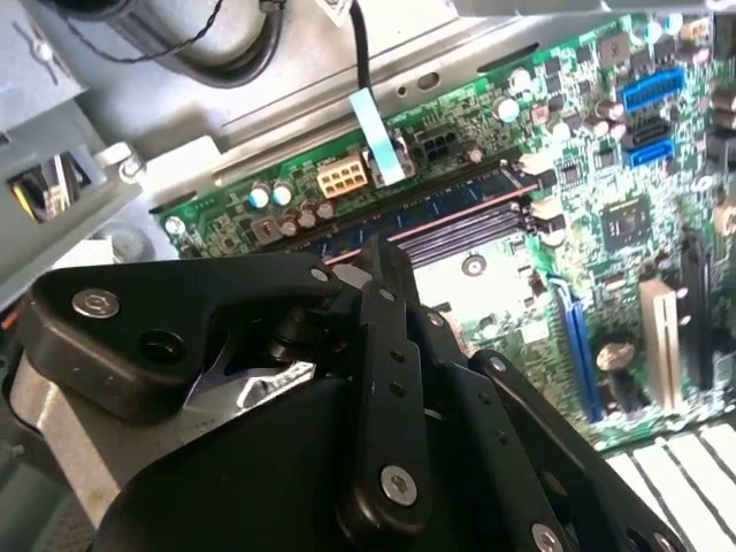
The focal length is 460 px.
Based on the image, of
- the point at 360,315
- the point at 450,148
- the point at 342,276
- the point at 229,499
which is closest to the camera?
the point at 229,499

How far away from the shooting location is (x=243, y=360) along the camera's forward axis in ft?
0.336

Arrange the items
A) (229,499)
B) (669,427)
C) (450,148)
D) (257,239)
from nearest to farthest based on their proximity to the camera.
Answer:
(229,499)
(450,148)
(257,239)
(669,427)

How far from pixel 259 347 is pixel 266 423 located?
0.036 m

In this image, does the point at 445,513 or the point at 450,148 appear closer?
the point at 445,513

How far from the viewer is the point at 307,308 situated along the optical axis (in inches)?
4.19

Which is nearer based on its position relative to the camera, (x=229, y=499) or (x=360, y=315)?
(x=229, y=499)

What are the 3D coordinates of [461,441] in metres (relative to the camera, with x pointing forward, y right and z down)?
(0.081, 0.017, 0.030)

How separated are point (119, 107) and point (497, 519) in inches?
8.04

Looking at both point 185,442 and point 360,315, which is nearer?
point 185,442

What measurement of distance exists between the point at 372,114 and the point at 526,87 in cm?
6.4

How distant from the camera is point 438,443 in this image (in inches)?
3.28

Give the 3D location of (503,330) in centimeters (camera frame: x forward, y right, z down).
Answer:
(23.7, 7.1, 2.9)

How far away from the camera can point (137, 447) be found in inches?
2.51

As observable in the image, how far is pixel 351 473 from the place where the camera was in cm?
6.2

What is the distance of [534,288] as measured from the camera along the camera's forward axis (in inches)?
8.82

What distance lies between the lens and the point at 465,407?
3.38 inches

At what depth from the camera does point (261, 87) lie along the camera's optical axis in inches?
7.42

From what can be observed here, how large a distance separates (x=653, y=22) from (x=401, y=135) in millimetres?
101

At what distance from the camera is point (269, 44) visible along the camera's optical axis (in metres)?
0.173

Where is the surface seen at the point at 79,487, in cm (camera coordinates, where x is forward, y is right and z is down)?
(6.2, -4.0, 2.9)

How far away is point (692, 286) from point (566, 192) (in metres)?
0.085

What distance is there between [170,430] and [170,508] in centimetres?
1.8
